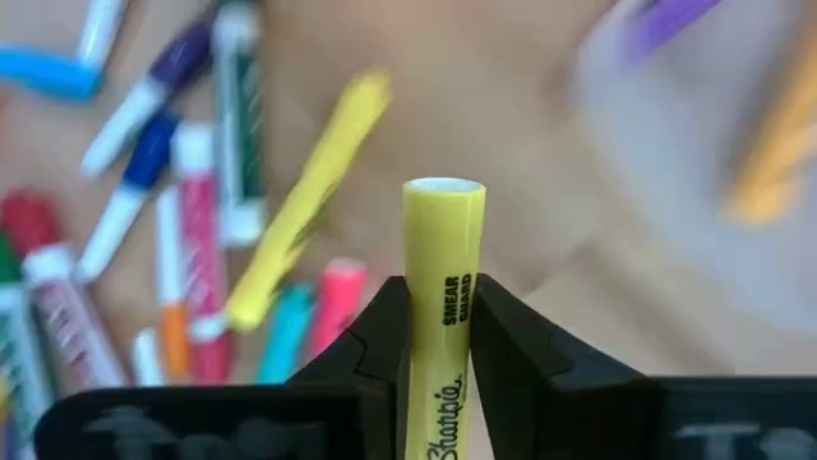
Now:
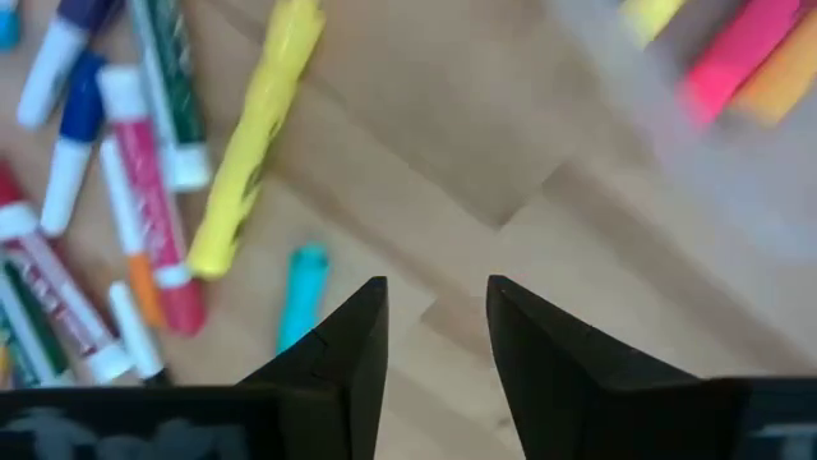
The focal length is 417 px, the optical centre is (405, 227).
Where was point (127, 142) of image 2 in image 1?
[189, 194]
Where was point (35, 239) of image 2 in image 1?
[68, 284]
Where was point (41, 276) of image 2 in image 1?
[69, 322]
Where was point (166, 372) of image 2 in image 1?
hidden
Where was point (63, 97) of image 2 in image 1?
[132, 147]
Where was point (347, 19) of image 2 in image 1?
[407, 103]
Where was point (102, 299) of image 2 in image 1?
[127, 349]
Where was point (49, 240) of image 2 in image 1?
[82, 286]
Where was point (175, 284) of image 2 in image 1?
[207, 335]
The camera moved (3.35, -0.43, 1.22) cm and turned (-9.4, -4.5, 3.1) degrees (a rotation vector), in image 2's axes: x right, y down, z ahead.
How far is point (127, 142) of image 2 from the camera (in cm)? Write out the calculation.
Match in image 1: (189, 194)
Lens distortion: small
Corrected for the turn = (189, 194) rotated by (9.4, 4.5, -3.1) degrees = (221, 137)
Disparity in x = 221 - 127 = 94 px
Pixels from centre = 221 - 405 = -184 px
Depth = (focal length * move right - pixels from centre * move ahead) / disparity = (417 * 3.35 - (-184) * 1.22) / 94 = (1396.95 - (-224.48)) / 94 = 1621.43 / 94 = 17.2 cm
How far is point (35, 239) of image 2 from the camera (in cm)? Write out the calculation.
Match in image 1: (68, 284)
Lens distortion: small
Corrected for the turn = (68, 284) rotated by (9.4, 4.5, -3.1) degrees = (124, 230)
Disparity in x = 124 - 35 = 89 px
Pixels from centre = 124 - 405 = -281 px
Depth = (focal length * move right - pixels from centre * move ahead) / disparity = (417 * 3.35 - (-281) * 1.22) / 89 = (1396.95 - (-342.82)) / 89 = 1739.77 / 89 = 19.5 cm
